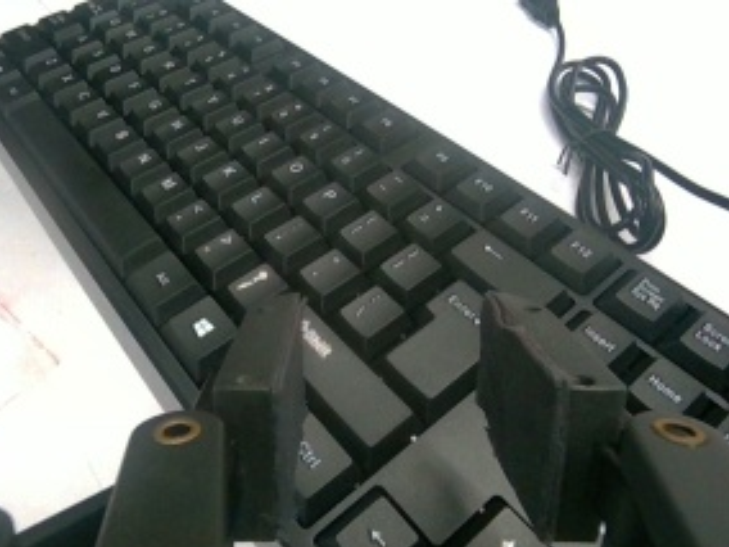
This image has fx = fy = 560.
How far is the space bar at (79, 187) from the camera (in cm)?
19.0
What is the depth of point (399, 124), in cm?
20.3
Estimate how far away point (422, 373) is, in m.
0.14
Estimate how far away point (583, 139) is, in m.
0.21
